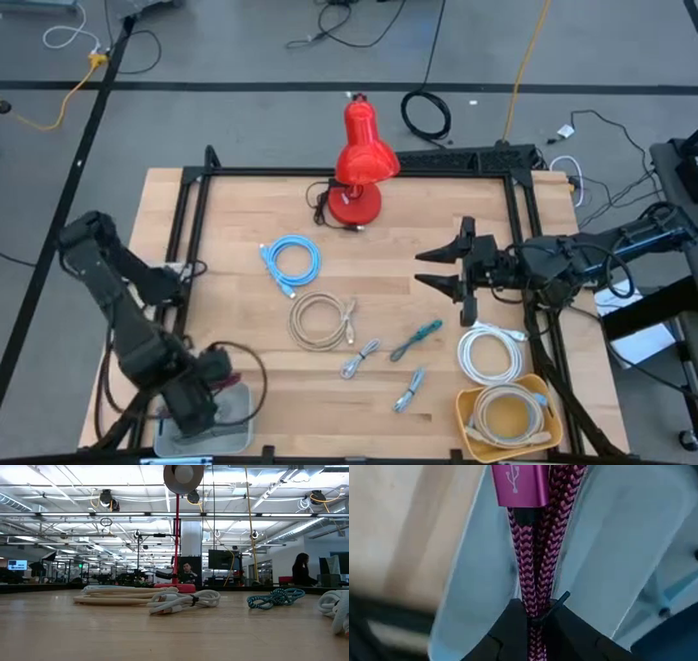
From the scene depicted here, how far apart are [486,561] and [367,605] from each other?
0.120 meters

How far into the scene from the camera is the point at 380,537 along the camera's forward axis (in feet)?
0.799

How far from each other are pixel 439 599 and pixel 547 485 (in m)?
0.231

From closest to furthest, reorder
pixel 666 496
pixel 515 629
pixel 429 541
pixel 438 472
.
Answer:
1. pixel 515 629
2. pixel 666 496
3. pixel 438 472
4. pixel 429 541

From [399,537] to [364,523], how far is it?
1.23 inches

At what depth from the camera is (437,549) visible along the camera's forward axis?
0.850 ft

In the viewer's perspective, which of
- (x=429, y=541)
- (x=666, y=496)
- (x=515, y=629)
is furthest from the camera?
(x=429, y=541)

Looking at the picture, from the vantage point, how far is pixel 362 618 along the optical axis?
0.251 m

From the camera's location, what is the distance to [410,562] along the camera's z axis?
0.259 m

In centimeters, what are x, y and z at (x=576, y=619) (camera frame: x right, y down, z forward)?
(1.6, 1.8, 8.8)

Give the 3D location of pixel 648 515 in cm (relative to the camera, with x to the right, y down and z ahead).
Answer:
(9.6, -3.7, 21.9)

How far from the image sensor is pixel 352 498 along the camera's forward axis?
0.738 feet

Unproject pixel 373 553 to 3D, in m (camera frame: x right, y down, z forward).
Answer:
(-0.139, -0.008, 0.249)

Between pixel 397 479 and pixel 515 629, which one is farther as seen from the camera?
pixel 397 479

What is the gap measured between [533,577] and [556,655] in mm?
26

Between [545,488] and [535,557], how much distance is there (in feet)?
0.080

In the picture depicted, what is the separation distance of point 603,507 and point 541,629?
0.205m

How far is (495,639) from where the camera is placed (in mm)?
72

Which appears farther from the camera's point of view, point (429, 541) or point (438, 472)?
point (429, 541)

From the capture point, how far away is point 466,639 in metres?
0.238

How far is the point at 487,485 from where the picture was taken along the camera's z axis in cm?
24.2

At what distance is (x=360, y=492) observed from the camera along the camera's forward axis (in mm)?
224

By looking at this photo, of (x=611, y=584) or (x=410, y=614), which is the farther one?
(x=410, y=614)
